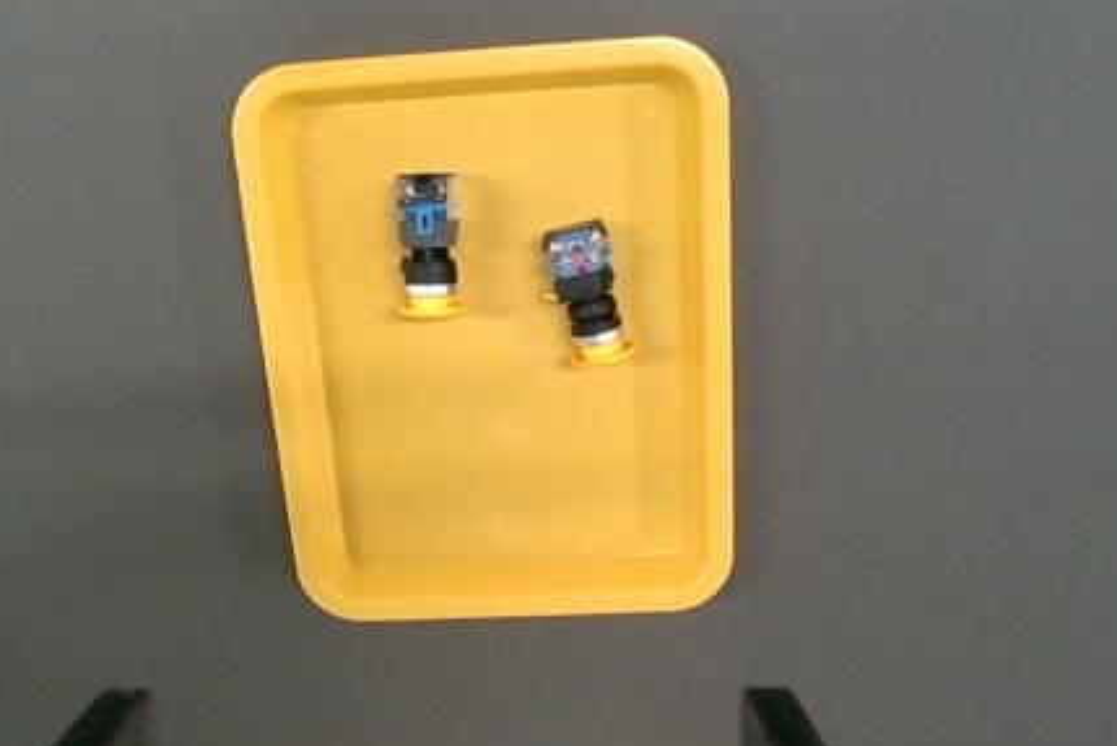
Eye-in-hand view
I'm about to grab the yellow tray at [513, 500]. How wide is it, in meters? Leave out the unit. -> 0.268
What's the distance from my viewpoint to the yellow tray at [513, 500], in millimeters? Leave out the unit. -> 626
